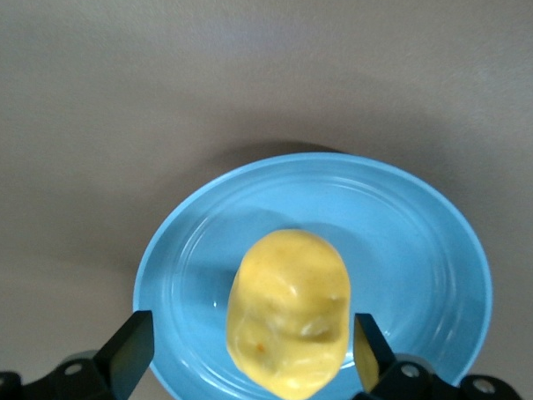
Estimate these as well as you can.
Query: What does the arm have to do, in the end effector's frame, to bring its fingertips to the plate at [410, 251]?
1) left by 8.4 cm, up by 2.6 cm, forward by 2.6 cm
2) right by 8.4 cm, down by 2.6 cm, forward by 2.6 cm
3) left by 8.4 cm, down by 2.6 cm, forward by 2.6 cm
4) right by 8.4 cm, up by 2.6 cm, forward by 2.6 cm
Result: 4
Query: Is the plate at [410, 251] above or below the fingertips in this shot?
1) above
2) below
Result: 1
